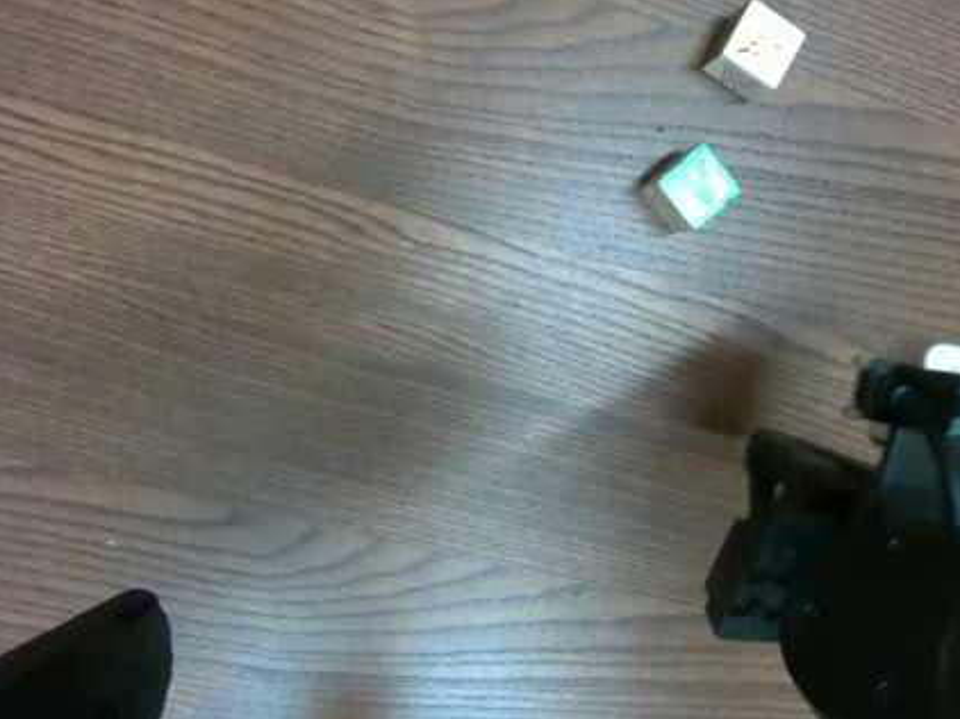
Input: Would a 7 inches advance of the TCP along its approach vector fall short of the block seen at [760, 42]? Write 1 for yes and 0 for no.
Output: 1
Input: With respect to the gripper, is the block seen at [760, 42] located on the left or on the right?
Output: right
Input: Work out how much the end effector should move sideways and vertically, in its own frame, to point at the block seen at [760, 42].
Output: right: 3.9 inches; up: 2.3 inches
